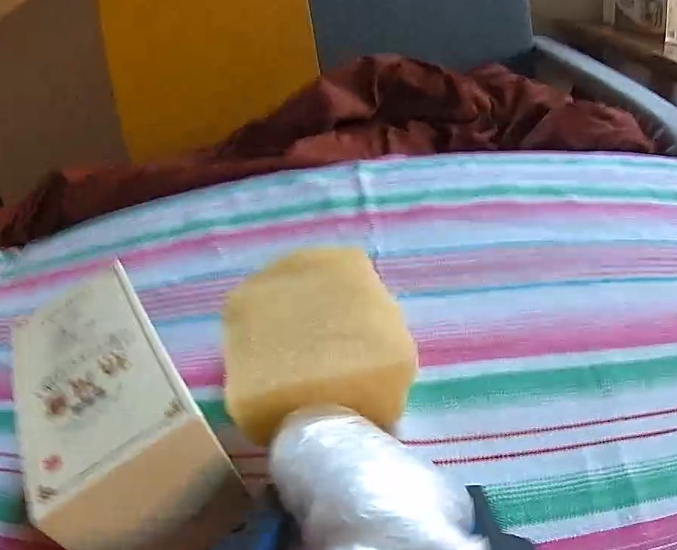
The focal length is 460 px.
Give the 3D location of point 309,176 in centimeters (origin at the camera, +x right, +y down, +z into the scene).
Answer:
(-1.9, -6.6, 30.0)

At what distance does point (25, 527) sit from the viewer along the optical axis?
12.5cm

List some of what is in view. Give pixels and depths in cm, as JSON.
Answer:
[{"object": "cream box", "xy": [104, 421], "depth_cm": 9.9}, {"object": "yellow sponge", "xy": [318, 350], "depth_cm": 12.6}]

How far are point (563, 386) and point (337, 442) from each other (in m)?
0.089

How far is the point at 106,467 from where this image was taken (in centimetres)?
8.9

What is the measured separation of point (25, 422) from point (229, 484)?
63 millimetres

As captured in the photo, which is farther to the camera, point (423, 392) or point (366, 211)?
point (366, 211)

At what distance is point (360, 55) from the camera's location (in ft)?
2.345

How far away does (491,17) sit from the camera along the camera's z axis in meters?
0.674

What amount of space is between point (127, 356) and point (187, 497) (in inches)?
1.64

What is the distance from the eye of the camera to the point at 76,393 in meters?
0.109

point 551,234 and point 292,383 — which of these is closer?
point 292,383

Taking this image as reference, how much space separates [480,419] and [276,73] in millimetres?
733

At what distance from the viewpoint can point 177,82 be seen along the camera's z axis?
2.433 ft

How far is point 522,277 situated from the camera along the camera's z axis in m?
0.191

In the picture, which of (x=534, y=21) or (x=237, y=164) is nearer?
(x=237, y=164)

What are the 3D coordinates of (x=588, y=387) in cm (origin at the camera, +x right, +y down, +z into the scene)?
(8.7, 3.6, 14.0)

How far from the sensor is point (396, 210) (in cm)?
24.8
